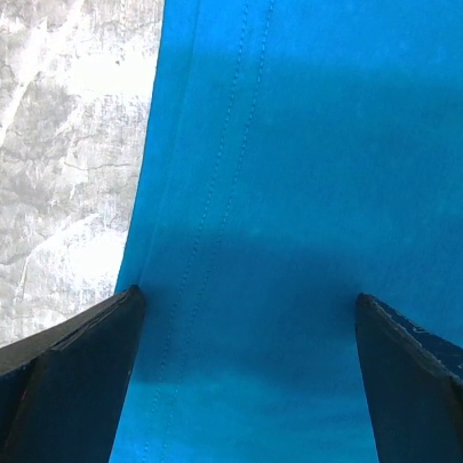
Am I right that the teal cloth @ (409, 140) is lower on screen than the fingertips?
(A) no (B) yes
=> (A)
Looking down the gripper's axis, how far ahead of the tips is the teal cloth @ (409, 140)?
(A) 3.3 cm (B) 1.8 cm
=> (A)
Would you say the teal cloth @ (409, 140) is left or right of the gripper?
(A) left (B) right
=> (B)
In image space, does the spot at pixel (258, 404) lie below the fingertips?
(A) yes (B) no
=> (A)
